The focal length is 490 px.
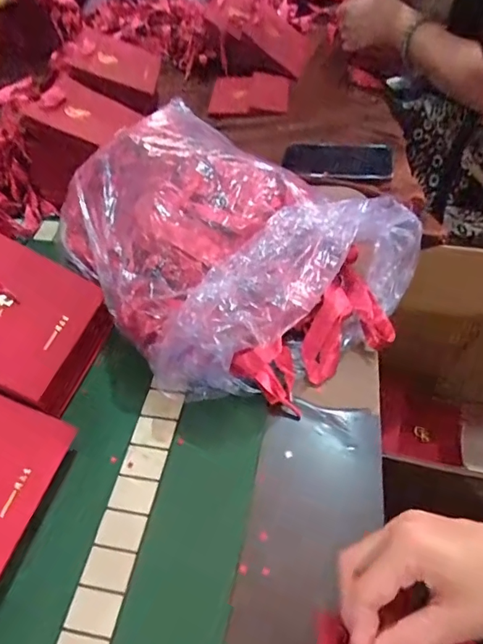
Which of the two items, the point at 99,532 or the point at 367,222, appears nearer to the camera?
the point at 99,532

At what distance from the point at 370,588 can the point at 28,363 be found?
1.146ft

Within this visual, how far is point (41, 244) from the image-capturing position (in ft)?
2.170

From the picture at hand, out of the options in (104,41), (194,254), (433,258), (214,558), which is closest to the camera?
(214,558)

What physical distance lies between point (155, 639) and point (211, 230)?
0.349m

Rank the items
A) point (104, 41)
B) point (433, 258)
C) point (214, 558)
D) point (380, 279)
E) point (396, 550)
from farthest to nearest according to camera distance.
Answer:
point (104, 41) > point (433, 258) > point (380, 279) > point (214, 558) > point (396, 550)

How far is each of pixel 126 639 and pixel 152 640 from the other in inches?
0.75

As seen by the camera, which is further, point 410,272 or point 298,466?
point 410,272

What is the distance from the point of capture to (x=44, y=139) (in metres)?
0.660

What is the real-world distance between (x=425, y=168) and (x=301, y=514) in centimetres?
69.9

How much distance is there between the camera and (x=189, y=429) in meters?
0.470

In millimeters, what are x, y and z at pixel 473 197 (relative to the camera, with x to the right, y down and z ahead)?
(412, -221, 871)

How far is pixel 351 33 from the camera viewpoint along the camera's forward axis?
943 millimetres

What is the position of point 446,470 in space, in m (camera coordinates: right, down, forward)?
(0.221, 0.160, 0.531)

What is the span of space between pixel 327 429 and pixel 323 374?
0.057 metres

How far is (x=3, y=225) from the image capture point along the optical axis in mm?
655

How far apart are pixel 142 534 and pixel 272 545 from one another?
109 mm

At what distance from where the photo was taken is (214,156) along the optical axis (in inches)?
20.35

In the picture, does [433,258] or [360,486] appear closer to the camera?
[360,486]

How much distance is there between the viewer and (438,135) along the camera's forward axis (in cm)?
85.8

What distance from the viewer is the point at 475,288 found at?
2.596 feet

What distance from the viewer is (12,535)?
0.398 m

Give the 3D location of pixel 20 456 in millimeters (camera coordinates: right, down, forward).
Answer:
(-195, 119, 433)
